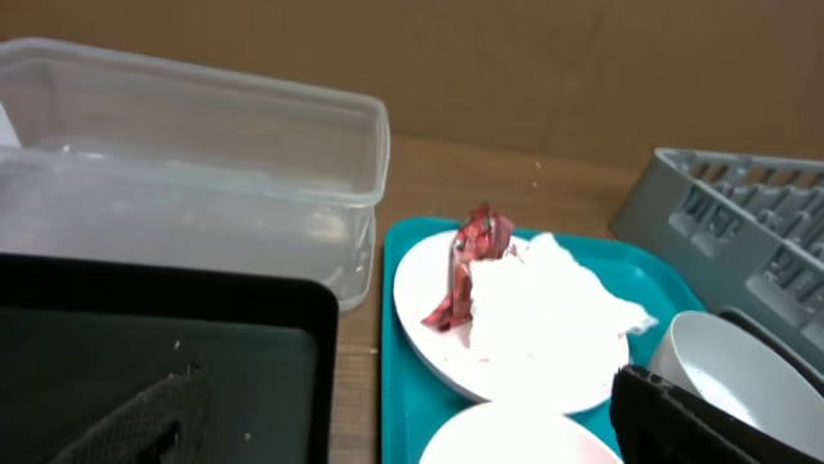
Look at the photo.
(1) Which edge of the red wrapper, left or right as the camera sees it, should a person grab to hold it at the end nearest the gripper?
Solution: left
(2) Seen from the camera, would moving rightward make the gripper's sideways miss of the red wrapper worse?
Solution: no
